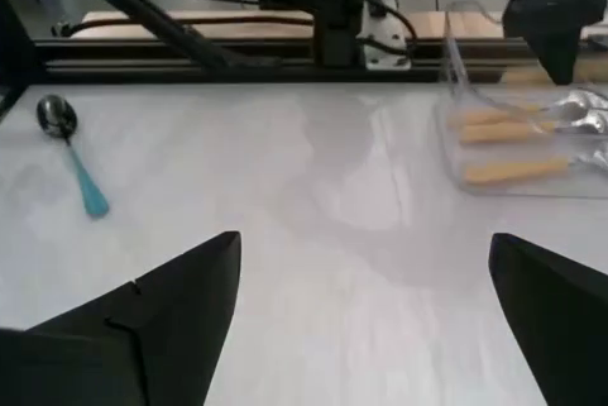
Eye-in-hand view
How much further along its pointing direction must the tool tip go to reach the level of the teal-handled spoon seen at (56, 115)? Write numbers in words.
Thirty-two centimetres.

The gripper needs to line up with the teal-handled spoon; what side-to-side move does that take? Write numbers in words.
Twenty-nine centimetres to the left.

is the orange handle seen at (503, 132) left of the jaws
No.

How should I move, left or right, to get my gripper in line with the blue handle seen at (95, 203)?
Left.

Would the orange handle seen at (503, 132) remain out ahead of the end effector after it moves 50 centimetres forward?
No.

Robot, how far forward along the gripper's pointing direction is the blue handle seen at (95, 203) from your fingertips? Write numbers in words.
Twenty-three centimetres.

